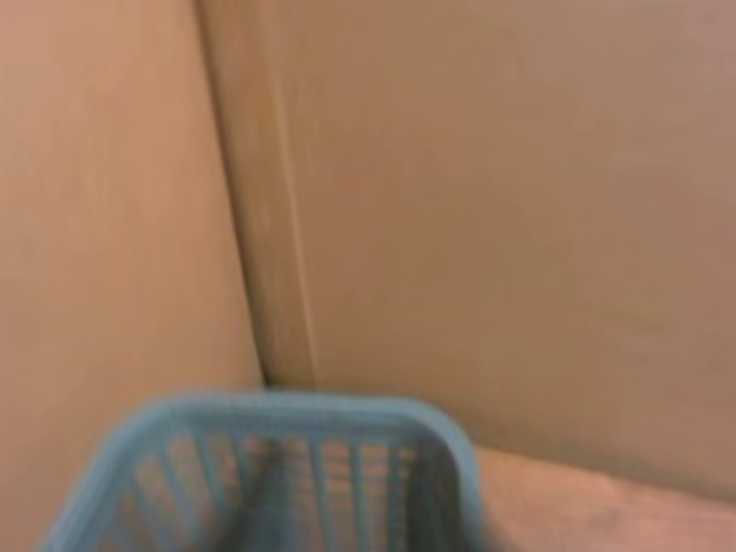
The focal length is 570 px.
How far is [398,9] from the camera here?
53.7cm

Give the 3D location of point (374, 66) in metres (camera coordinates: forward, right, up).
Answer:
(0.577, 0.005, 0.215)

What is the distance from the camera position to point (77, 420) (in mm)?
583

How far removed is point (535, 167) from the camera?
22.55 inches

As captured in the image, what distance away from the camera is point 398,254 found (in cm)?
69.0

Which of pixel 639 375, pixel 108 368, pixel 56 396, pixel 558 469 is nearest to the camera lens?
pixel 56 396

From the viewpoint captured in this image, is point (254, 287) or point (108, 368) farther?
point (254, 287)

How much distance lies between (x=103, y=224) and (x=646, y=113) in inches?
20.92

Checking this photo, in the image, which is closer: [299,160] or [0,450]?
[0,450]

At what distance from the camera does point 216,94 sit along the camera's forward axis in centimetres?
66.6

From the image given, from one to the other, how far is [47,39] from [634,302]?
0.62m

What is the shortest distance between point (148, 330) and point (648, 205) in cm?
55.7

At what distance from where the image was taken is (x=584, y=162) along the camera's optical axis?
0.55 metres

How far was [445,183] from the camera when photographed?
616 millimetres

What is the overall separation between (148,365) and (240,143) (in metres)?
0.29

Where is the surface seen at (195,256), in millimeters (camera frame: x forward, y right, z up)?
(720, -225, 26)

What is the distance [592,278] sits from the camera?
0.61 metres

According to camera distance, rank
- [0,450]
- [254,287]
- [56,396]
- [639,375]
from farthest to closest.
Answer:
1. [254,287]
2. [639,375]
3. [56,396]
4. [0,450]

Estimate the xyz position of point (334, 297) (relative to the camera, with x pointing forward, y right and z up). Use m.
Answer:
(0.769, -0.047, -0.029)

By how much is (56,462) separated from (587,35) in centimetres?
65.5

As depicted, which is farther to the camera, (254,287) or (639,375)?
(254,287)

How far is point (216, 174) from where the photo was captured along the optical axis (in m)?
0.73

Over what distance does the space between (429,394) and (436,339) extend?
10.3cm
